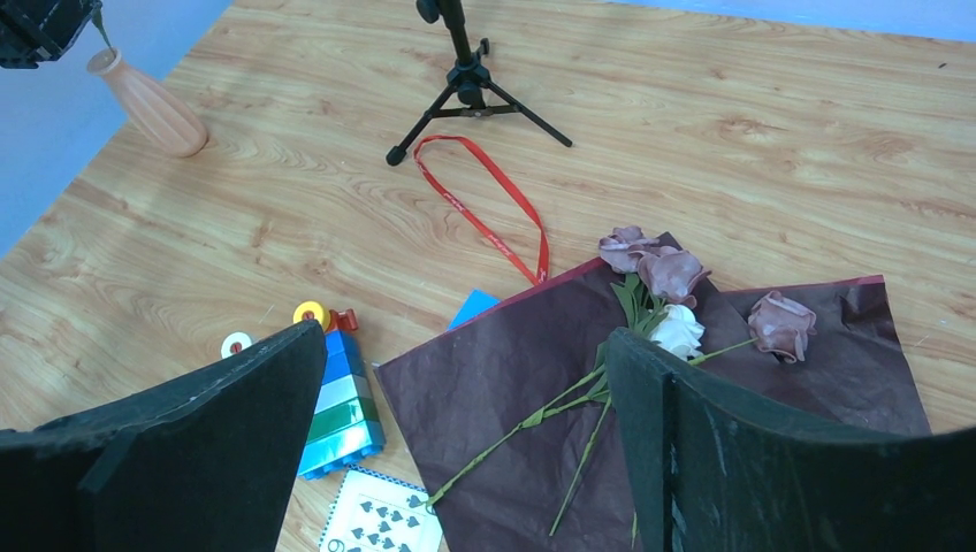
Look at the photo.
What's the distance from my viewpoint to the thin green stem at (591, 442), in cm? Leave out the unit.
34.8
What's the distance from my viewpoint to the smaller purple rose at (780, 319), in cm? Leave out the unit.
33.8
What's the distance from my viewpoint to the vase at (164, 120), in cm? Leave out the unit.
56.1
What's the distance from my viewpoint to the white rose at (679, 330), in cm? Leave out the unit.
35.2
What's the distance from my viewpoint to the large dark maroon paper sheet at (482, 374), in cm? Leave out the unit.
38.3
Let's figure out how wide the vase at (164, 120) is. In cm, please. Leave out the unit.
5.3
